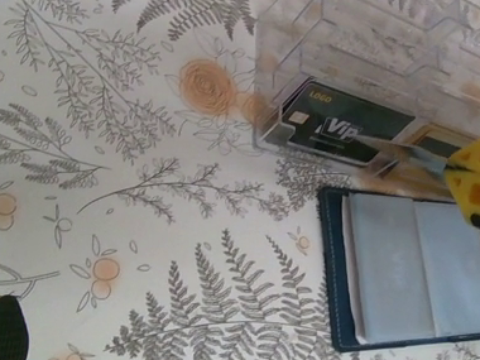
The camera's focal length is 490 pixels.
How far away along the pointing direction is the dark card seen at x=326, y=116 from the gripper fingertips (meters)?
0.219 meters.
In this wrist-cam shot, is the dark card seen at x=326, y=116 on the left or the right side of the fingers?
Right.
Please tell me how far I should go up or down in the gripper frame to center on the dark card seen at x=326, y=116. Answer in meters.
0.053 meters down.
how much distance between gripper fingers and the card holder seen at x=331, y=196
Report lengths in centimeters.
24.3 centimeters.
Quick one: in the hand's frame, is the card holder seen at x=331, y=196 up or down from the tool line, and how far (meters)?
0.109 meters down.
